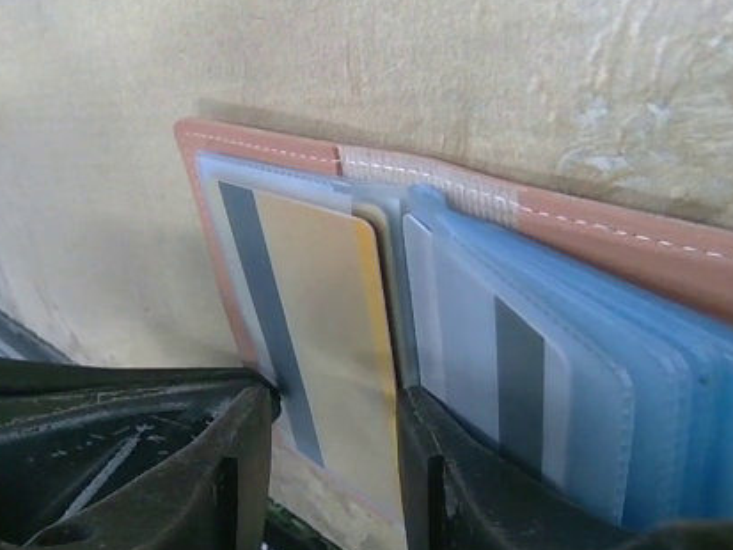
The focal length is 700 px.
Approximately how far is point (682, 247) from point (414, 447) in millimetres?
50

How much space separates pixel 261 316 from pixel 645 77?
0.113 metres

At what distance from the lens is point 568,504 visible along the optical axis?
0.083 m

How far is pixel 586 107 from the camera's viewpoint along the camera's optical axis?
98 mm

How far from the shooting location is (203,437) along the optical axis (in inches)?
4.32

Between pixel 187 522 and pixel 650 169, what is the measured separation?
0.073 meters

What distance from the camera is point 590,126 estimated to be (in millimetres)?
99

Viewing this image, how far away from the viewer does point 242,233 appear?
0.545 ft

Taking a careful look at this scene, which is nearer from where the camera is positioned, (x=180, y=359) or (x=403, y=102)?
(x=403, y=102)

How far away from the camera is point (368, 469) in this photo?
17.3 cm

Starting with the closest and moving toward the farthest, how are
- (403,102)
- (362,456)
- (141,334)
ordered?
(403,102) < (362,456) < (141,334)

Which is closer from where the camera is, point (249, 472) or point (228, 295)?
point (249, 472)

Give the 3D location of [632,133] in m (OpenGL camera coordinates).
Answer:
(0.035, 0.018, -0.094)

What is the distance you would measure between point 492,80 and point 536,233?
0.079ft

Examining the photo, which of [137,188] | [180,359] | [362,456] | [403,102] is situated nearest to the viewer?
[403,102]

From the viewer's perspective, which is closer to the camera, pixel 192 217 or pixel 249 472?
pixel 249 472

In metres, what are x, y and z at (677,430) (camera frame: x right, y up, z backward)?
(0.040, -0.020, -0.090)

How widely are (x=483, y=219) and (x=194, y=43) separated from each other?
0.089 metres

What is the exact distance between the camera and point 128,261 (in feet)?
0.849

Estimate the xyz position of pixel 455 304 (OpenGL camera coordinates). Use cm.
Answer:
(1.5, -0.5, -12.1)

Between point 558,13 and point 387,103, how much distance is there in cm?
3.8

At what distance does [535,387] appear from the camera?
10.7 centimetres

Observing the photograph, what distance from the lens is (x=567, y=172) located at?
104mm
